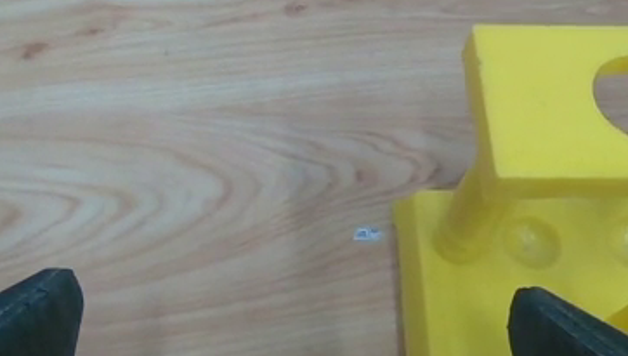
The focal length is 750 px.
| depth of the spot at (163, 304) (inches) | 8.8 |
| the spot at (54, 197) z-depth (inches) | 9.3 |
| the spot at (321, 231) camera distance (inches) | 9.4 |
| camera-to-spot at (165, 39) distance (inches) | 10.6 |
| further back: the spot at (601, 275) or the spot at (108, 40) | spot at (108, 40) |
